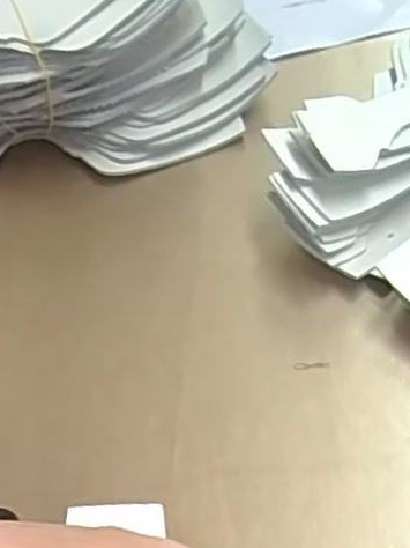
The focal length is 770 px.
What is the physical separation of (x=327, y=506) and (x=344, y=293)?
0.097 m

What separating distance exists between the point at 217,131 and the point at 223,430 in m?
0.167

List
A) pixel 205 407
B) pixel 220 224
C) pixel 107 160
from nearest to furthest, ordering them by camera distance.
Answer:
pixel 205 407 < pixel 220 224 < pixel 107 160

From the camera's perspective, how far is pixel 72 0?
0.383 metres

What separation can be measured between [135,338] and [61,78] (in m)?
0.132

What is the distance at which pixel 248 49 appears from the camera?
414 mm

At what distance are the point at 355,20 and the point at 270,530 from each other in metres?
0.293

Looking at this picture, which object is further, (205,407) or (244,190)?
(244,190)

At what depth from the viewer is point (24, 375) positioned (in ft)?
1.157

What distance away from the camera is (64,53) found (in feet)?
1.233

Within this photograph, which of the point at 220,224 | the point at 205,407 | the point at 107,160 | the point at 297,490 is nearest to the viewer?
the point at 297,490

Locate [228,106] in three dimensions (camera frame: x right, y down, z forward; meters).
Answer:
(0.013, -0.087, 0.407)

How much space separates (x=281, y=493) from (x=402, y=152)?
0.153 meters

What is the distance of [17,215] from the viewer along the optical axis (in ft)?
1.336

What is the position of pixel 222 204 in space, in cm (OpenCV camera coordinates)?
(0.9, -3.4, 38.0)

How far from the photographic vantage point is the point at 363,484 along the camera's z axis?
280 mm

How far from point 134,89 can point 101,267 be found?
0.305ft

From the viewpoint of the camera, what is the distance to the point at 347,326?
32.3cm

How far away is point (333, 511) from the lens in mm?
277

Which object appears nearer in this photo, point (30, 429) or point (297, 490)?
point (297, 490)

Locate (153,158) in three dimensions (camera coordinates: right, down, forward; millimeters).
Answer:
(-26, -59, 404)

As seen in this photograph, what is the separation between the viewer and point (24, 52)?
380 millimetres

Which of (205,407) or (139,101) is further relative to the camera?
(139,101)
